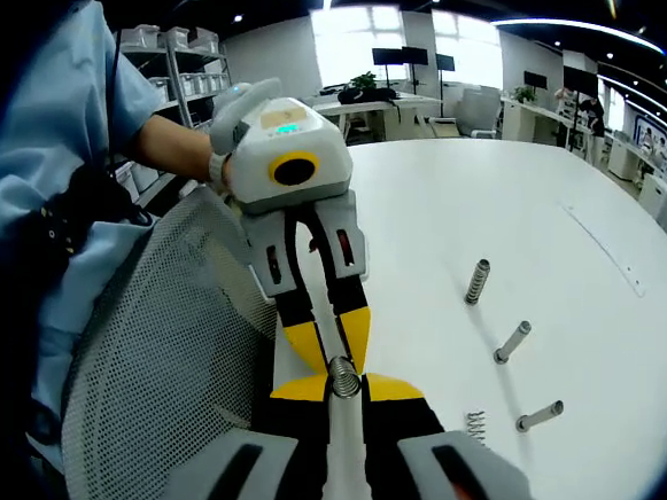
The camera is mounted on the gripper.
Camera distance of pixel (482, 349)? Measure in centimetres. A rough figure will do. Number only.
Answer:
20
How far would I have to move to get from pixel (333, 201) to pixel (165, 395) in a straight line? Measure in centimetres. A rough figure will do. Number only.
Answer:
22
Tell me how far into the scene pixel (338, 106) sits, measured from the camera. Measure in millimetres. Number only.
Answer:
1865
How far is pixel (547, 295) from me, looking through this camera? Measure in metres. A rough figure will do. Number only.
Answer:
0.22
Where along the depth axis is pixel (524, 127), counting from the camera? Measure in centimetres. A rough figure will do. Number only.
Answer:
236
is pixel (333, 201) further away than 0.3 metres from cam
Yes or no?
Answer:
no
